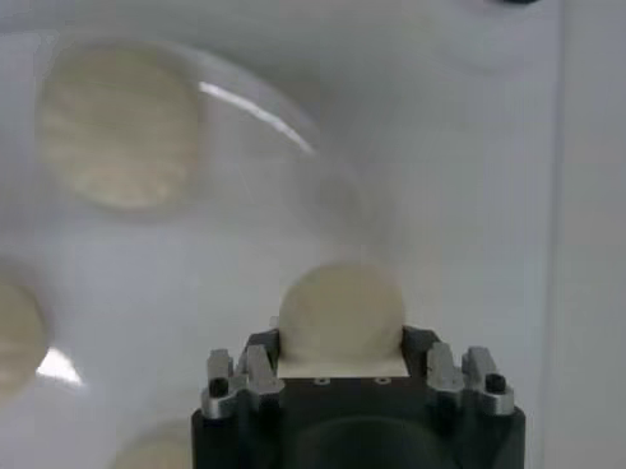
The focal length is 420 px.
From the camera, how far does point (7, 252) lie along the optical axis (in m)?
0.229

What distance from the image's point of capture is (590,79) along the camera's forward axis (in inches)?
13.68

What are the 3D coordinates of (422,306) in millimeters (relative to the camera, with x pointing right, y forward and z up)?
(83, 316, -55)

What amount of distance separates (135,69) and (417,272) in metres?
0.225

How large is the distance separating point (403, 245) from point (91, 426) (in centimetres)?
23.2

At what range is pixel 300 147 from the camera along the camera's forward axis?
26.3 centimetres

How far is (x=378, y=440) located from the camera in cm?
12.6

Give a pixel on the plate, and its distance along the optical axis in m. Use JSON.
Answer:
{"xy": [231, 179], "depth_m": 0.261}

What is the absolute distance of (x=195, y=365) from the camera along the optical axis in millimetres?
264

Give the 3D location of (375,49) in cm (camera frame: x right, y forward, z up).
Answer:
(4.3, 29.0, 12.8)

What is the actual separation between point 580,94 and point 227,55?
28.9cm

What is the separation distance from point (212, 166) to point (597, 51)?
0.334 metres

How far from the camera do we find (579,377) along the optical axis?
1.193ft

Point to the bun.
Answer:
[342, 315]

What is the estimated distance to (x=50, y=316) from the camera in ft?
0.782

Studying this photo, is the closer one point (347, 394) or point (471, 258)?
point (347, 394)

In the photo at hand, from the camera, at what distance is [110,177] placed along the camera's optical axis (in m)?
0.238

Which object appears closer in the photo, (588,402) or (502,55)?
(502,55)

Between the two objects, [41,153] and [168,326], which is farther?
[168,326]
